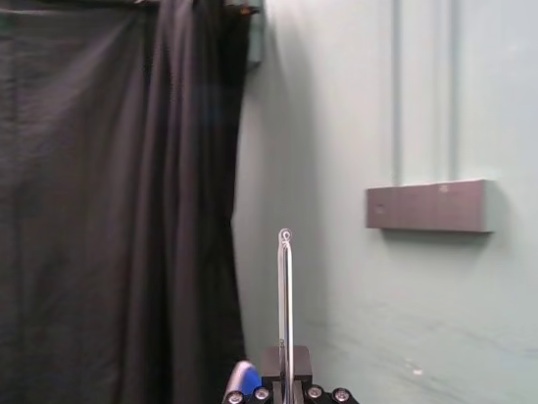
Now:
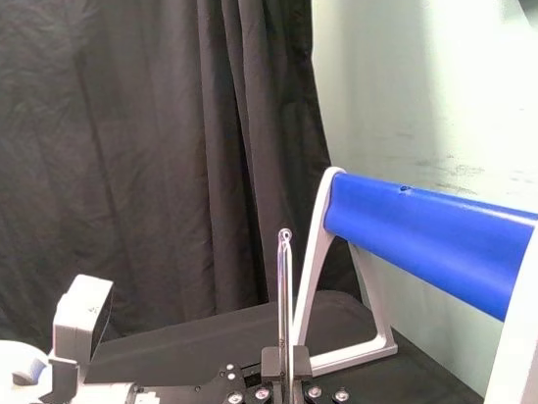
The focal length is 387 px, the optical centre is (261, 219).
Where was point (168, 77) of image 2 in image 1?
[103, 219]
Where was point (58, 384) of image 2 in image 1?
out of view
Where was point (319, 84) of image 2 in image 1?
[237, 231]
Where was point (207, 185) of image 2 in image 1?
[125, 322]
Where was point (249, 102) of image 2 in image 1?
[177, 262]
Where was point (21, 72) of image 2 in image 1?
out of view
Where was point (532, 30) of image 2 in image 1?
[389, 253]
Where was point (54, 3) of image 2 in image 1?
[5, 139]
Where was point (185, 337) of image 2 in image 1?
out of view
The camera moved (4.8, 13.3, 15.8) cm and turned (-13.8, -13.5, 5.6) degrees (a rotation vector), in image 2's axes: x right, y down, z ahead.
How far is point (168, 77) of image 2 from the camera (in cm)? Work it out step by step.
In image 1: (103, 219)
Lens distortion: small
With the camera's turn undone = (103, 219) rotated by (13.8, 13.5, -5.6) degrees = (196, 137)
Parallax in y = 137 − 77 = 60 px
Pixels from centre = 137 − 219 = -82 px
Depth = (focal length × move down − pixels from centre × move ahead) ÷ parallax = (387 × 13.3 − (-82) × 15.8) ÷ 60 = (5147.1 − (-1295.6)) ÷ 60 = 6442.7 ÷ 60 = 107.4 cm
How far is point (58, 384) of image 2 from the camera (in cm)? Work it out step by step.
In image 1: out of view, so can't triangulate
Depth by eye ≈ 26.6 cm
